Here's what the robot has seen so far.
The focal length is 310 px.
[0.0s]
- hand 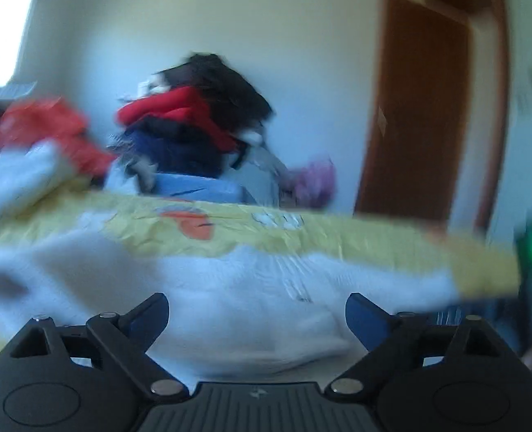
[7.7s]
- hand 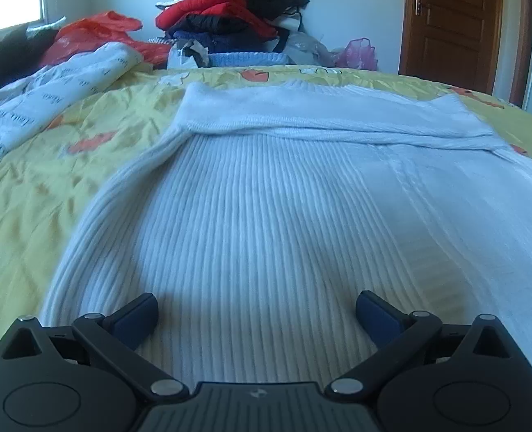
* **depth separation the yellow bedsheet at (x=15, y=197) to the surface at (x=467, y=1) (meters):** 1.32
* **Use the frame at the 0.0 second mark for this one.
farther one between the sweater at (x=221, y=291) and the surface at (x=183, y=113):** surface at (x=183, y=113)
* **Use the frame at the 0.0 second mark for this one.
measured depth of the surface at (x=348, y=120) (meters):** 2.15
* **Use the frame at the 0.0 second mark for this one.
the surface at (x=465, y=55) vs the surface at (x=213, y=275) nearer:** surface at (x=213, y=275)
